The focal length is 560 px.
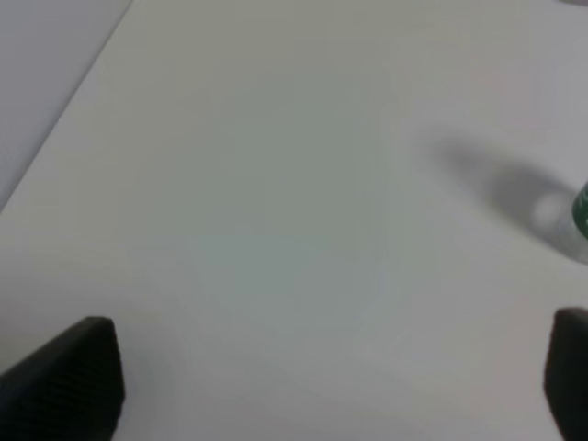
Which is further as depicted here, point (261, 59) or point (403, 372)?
point (261, 59)

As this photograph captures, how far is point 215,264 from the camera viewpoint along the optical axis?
15.63 inches

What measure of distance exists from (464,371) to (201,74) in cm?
32.0

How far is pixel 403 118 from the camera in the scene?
463 millimetres

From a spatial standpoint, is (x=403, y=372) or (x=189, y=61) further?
(x=189, y=61)

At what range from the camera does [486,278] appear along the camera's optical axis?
39.1 cm

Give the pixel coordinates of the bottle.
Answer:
(581, 209)

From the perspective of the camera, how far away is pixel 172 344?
0.368m

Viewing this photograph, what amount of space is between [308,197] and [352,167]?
0.044m

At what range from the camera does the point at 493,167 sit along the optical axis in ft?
1.438

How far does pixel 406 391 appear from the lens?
1.155 feet

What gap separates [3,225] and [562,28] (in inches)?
19.90

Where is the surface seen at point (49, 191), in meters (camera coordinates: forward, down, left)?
(0.427, -0.025, 0.190)

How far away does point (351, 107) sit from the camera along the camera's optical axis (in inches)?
18.42

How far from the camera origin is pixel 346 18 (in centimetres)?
52.2

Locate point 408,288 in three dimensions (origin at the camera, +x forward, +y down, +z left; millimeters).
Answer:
(387, 45, -76)

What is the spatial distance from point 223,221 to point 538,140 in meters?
0.260
